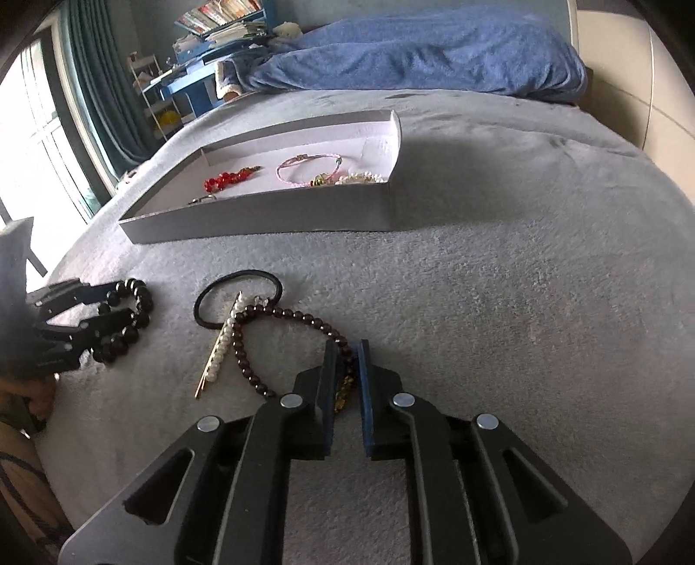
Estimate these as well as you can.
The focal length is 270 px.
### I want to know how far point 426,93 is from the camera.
around 20.5 in

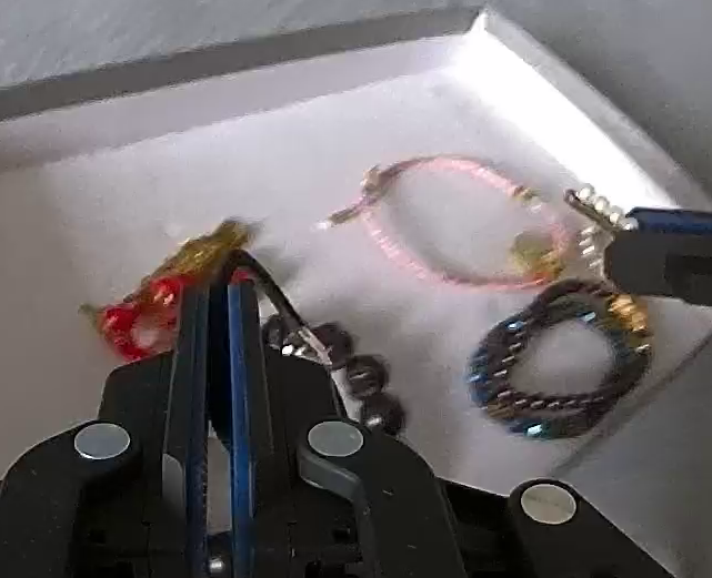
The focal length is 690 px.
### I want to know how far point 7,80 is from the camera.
around 10.4 in

